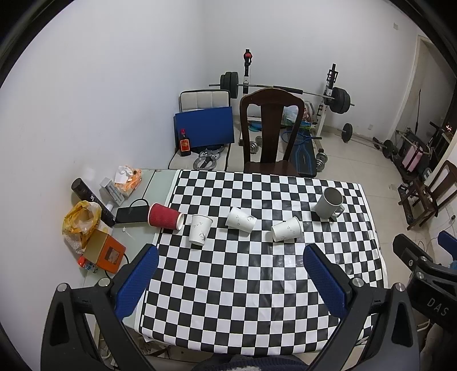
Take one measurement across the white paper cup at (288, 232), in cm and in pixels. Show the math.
Physical span ≈ 6.4 cm
Endpoints: (283, 221), (291, 239)
Span in the image = √((291 − 283)² + (239 − 221)²) = 20 px
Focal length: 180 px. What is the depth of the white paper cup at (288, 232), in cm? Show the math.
Depth = focal length × physical span ÷ span in the image = 180 × 6.4 ÷ 20 = 57.6 cm
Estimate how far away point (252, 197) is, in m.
0.691
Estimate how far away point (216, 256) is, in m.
0.549
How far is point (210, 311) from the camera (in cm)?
43.9
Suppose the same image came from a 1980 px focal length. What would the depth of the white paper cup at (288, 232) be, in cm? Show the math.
Depth = focal length × physical span ÷ span in the image = 1980 × 6.4 ÷ 20 = 633.6 cm
